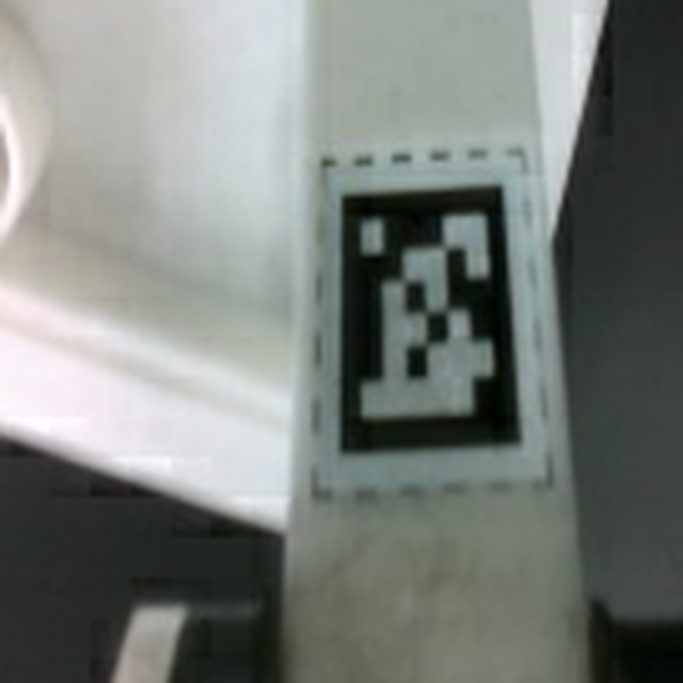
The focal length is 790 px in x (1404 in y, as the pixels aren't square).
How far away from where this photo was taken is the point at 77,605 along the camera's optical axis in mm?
293

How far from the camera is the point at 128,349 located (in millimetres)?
235

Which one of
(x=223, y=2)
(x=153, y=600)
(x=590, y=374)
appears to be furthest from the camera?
(x=153, y=600)

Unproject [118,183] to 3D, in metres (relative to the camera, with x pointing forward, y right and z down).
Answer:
(0.248, -0.069, -0.028)

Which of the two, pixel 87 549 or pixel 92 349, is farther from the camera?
pixel 87 549

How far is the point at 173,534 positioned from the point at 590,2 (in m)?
0.172

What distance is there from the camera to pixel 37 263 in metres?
0.239

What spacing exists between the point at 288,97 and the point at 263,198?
21 mm

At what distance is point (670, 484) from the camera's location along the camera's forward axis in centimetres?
27.6

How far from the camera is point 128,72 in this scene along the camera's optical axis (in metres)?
0.239

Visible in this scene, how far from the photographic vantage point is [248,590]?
291 millimetres

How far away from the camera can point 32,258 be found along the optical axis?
24.0cm

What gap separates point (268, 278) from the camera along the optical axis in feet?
0.841

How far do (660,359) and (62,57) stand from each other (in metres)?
0.198

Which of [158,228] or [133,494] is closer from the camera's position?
[158,228]

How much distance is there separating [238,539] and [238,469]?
47mm

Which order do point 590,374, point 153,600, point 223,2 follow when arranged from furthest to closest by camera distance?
point 153,600 > point 590,374 > point 223,2

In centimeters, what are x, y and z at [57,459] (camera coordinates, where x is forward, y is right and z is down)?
(27.6, -9.6, 2.2)

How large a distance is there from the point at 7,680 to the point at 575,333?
0.215 metres

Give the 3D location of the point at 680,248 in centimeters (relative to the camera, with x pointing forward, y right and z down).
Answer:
(25.2, 11.0, -1.7)

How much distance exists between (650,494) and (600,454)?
0.069 feet

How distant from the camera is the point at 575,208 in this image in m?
0.249

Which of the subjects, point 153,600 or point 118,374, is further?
point 153,600
